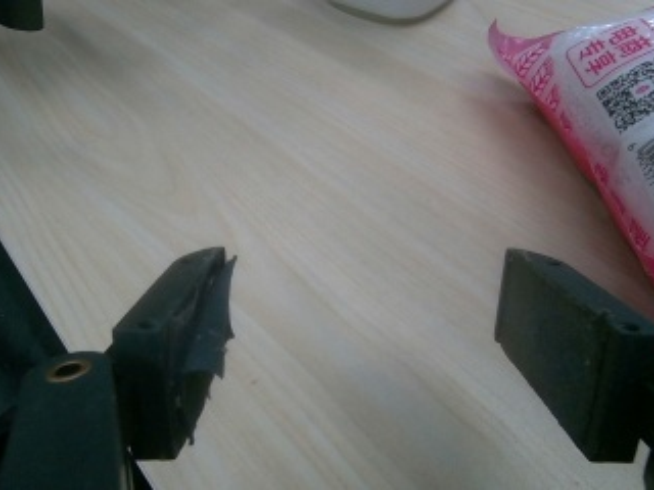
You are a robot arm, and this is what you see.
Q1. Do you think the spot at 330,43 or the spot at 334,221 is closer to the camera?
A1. the spot at 334,221

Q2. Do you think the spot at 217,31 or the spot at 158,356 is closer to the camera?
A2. the spot at 158,356

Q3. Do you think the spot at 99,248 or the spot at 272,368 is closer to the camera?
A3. the spot at 272,368

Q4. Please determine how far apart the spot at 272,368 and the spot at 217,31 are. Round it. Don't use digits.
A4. eight inches

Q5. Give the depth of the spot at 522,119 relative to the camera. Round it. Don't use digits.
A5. eight inches

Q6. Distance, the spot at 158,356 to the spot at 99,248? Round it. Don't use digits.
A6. five inches

